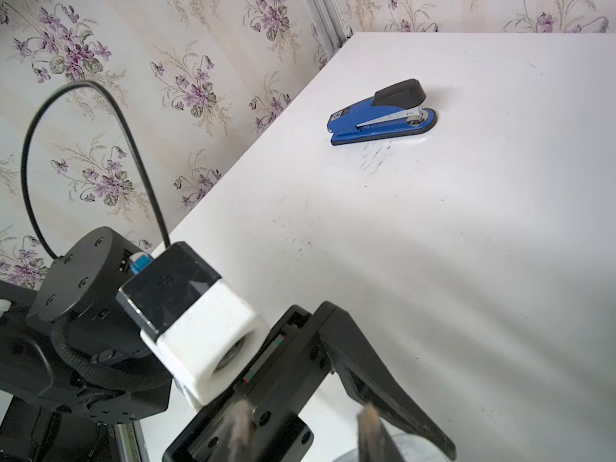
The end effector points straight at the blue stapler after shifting 12.0 cm right and 3.1 cm up.
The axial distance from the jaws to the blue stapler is 40.5 cm.
